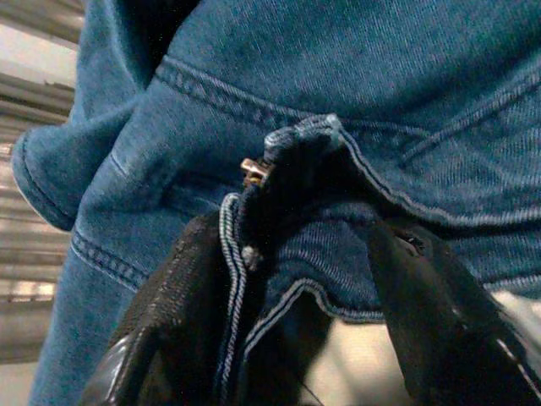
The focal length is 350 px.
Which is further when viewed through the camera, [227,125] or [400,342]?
[227,125]

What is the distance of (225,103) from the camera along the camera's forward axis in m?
0.097

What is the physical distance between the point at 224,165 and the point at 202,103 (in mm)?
19

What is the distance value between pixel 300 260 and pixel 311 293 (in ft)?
0.042

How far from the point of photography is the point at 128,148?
0.330ft

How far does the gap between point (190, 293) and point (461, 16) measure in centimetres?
9.7

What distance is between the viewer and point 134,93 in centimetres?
11.1

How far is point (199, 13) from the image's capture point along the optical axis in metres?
0.096

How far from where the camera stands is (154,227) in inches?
4.23

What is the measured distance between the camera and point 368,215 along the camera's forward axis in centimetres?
10.1

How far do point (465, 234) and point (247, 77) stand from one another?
0.247ft

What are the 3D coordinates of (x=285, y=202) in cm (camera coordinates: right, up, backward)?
(0.3, 0.0, -10.1)

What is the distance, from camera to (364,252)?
102 mm

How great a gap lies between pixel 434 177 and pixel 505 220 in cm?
2.1

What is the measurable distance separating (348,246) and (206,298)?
50mm

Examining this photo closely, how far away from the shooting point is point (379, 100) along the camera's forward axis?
0.097 metres

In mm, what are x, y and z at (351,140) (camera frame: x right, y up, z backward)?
(22, 17, -95)

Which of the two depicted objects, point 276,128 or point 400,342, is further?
point 276,128

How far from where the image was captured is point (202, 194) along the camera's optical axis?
108 millimetres

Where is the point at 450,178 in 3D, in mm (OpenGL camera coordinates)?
(51, 7, -97)

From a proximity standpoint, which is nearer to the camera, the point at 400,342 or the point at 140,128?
the point at 400,342
